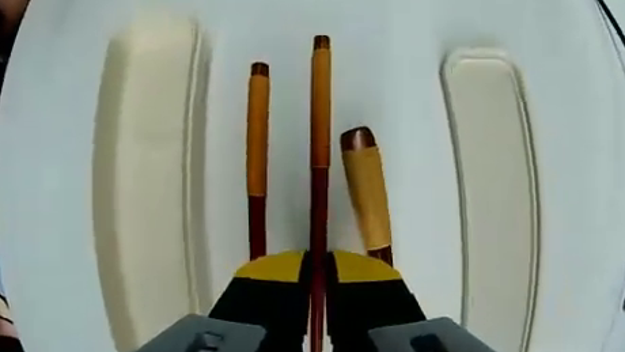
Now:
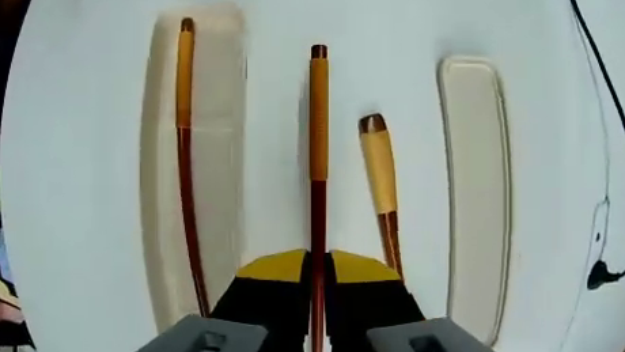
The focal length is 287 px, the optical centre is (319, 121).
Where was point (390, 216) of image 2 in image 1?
[382, 250]
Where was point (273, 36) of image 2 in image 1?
[239, 41]
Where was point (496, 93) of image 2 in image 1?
[517, 93]
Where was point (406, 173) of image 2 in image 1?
[405, 199]
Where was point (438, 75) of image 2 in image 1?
[441, 72]
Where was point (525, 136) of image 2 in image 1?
[554, 144]
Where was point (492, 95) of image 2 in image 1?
[512, 96]
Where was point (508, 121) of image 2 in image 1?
[533, 127]
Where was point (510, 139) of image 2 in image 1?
[536, 149]
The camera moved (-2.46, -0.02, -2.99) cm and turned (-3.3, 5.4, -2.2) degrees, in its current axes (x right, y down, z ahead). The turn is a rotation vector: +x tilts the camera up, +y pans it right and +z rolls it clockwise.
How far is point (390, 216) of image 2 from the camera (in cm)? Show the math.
In image 1: (382, 250)
Lens distortion: too large to triangulate
Depth by eye ≈ 15.2 cm
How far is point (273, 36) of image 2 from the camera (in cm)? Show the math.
In image 1: (239, 41)
Lens distortion: small
Corrected for the turn = (239, 41) rotated by (3.3, -5.4, 2.2) degrees = (211, 16)
Shift in x = 211 - 273 = -62 px
Pixels from centre = 211 - 319 = -108 px
Depth = (focal length × move right - pixels from centre × move ahead) / shift = (287 × (-2.46) - (-108) × (-2.99)) / (-62) = (-706.02 - 322.92) / (-62) = -1028.94 / (-62) = 16.6 cm
